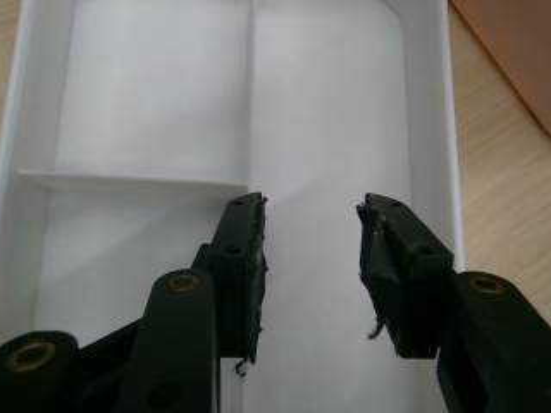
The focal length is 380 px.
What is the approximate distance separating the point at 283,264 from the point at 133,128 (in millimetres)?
83

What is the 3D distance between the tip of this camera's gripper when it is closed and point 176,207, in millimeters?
65

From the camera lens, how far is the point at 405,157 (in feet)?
0.556

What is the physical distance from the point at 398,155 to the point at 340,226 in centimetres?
4.4

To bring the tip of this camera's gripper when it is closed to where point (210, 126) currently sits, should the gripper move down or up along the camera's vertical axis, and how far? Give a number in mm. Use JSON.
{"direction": "up", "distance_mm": 41}

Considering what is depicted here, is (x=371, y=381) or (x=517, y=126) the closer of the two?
(x=371, y=381)

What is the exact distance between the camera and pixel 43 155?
14.2 centimetres

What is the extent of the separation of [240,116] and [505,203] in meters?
0.130

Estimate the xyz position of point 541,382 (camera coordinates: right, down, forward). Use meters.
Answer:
(0.037, 0.024, 0.050)

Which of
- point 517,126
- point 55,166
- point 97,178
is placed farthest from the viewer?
point 517,126

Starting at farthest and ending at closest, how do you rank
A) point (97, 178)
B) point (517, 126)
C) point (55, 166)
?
point (517, 126) > point (55, 166) > point (97, 178)

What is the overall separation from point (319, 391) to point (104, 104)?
0.145 metres

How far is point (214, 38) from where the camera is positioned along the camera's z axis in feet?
0.542

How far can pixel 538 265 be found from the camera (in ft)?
0.558

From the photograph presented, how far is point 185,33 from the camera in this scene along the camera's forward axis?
164 mm

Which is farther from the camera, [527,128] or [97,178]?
[527,128]

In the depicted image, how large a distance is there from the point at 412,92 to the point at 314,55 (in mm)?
48

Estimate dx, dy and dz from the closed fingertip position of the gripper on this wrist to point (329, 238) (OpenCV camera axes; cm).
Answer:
(1.1, 0.6, 4.5)

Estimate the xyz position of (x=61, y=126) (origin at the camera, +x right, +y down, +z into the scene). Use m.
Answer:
(-0.086, -0.032, 0.151)

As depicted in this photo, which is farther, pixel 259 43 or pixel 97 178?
pixel 259 43

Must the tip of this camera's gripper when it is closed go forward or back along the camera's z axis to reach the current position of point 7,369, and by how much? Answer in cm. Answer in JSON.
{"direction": "back", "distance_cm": 5.8}

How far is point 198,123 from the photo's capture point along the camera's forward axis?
0.520ft

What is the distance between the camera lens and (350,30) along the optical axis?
176 millimetres

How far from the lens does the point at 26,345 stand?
0.196ft

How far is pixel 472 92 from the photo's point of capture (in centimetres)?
18.1

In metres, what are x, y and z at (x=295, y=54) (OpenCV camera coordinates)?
(0.009, -0.069, 0.170)

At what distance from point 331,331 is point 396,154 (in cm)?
8.3
